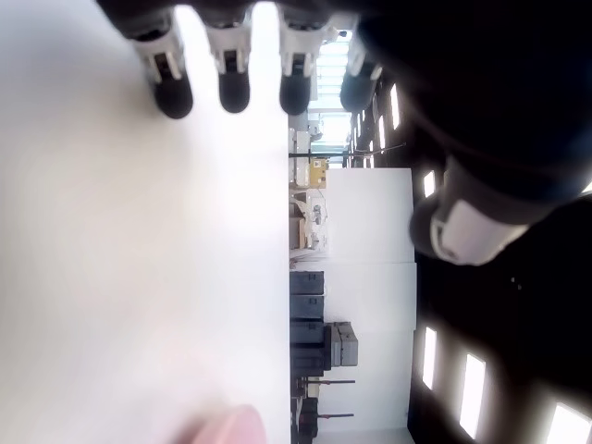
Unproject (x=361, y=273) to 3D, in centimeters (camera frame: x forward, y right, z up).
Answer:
(441.8, 76.8, -50.7)

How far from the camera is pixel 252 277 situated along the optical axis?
299 millimetres

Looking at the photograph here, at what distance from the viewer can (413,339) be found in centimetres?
432.3

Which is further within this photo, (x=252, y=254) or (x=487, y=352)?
(x=487, y=352)

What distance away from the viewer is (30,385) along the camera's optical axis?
0.184 ft

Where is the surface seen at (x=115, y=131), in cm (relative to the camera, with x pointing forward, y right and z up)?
(9.3, -4.9, 2.6)

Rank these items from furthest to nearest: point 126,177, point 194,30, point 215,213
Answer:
point 215,213 → point 194,30 → point 126,177

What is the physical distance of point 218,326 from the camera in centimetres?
19.9

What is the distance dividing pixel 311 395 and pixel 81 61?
487.5 cm

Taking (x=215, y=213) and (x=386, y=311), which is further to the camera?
(x=386, y=311)

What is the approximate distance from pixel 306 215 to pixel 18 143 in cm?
428.5

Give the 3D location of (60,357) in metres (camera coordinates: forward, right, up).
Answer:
(0.068, -0.051, -0.028)

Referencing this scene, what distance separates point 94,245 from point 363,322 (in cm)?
452.4

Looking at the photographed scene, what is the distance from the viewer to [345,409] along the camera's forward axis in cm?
442.9

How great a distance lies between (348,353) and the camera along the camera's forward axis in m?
3.814

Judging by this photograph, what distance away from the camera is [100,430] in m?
0.078

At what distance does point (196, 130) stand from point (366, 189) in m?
4.335

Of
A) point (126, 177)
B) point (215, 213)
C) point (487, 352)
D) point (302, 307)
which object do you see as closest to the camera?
point (126, 177)

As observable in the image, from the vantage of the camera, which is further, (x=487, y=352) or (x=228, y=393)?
(x=487, y=352)

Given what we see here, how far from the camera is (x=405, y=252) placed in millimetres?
4355

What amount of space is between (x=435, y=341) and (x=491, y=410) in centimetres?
141.4

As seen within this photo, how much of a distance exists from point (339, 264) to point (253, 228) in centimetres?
419.4

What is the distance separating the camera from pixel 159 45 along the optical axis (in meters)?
0.088
